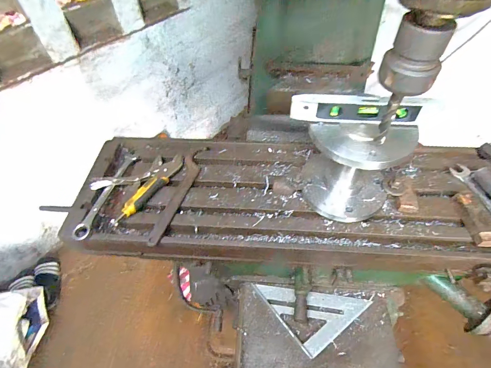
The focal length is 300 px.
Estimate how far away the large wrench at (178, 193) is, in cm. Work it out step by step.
Edge pixels: (200, 148), (155, 245)
True size parallel to the image plane: about 21.7 cm
Size in the image = sqrt((200 - 155)^2 + (245 - 148)^2) = 107 px
Depth = focal length * true size / size in the image = 300 * 21.7 / 107 = 60.8 cm
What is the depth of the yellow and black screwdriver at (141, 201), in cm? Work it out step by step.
Edge pixels: (112, 225), (163, 176)
True size parallel to the image plane: about 13.5 cm
Size in the image = sqrt((163 - 112)^2 + (225 - 176)^2) = 71 px
Depth = focal length * true size / size in the image = 300 * 13.5 / 71 = 57.0 cm
